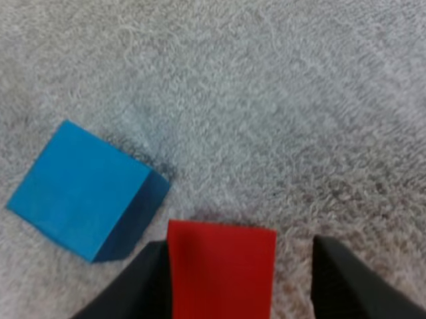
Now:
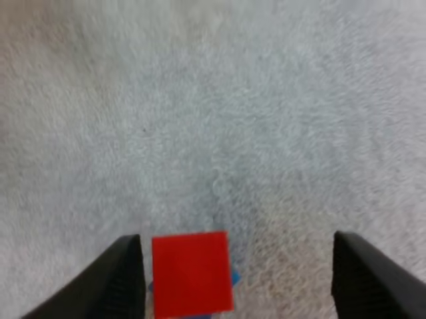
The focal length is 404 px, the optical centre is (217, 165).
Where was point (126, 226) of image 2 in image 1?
[9, 133]
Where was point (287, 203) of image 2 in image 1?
[242, 61]
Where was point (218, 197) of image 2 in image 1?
[136, 71]
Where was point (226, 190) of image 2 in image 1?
[147, 58]
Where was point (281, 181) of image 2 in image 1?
[230, 30]
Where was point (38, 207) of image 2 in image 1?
out of view
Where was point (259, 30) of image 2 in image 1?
out of view
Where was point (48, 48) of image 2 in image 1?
out of view
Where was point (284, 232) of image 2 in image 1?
[241, 105]
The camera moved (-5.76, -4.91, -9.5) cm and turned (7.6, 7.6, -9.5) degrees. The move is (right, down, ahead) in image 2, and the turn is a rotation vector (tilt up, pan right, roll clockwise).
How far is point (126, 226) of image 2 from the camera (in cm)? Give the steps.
In image 1: (9, 133)
Lens distortion: small
With the camera's turn undone = (9, 133) rotated by (-7.6, -7.6, 9.5) degrees = (-58, 145)
Parallax in x = -58 - 126 = -184 px
Pixels from centre = -58 - 217 = -275 px
Depth = (focal length * move right - pixels from centre * move ahead) / parallax = (404 * (-5.76) - (-275) * (-9.5)) / (-184) = (-2327.04 - 2612.5) / (-184) = -4939.54 / (-184) = 26.8 cm
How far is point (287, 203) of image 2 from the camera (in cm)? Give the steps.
In image 1: (242, 61)
Lens distortion: small
With the camera's turn undone = (242, 61) rotated by (-7.6, -7.6, 9.5) degrees = (201, 118)
Parallax in x = 201 - 287 = -86 px
Pixels from centre = 201 - 217 = -16 px
Depth = (focal length * move right - pixels from centre * move ahead) / parallax = (404 * (-5.76) - (-16) * (-9.5)) / (-86) = (-2327.04 - 152) / (-86) = -2479.04 / (-86) = 28.8 cm
